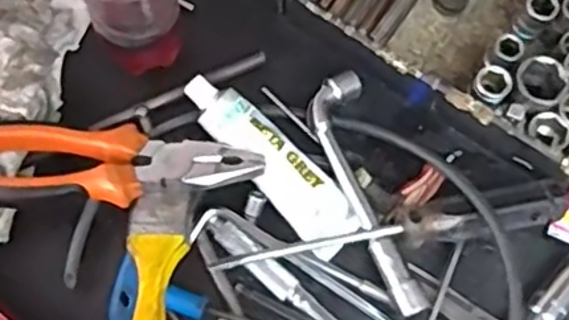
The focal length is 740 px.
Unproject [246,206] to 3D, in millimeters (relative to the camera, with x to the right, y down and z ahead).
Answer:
(-23, 29, 452)

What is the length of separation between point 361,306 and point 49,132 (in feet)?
0.71

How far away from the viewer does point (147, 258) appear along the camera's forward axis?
0.41 metres

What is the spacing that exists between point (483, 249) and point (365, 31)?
6.29 inches

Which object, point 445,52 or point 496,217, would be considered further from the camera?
point 445,52

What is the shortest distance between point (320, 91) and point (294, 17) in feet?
0.22

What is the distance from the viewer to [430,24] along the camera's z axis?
51.7cm

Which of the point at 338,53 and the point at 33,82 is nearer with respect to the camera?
the point at 33,82

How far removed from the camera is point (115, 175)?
0.42 m

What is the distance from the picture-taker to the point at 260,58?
0.50 meters

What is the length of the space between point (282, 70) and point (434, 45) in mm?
105

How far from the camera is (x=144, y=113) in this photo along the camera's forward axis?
47.5cm

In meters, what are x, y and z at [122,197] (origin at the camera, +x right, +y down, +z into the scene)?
(-0.095, 0.022, 0.426)

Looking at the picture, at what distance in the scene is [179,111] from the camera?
477 millimetres

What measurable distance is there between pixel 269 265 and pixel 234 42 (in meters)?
0.15

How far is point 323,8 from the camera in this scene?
47.6 cm

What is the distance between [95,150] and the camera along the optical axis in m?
0.44

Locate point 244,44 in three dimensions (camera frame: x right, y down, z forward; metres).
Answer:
(-0.028, -0.079, 0.501)

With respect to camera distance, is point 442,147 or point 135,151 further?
point 442,147

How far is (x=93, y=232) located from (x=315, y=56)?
0.618 ft

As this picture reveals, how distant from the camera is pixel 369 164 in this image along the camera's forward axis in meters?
0.48
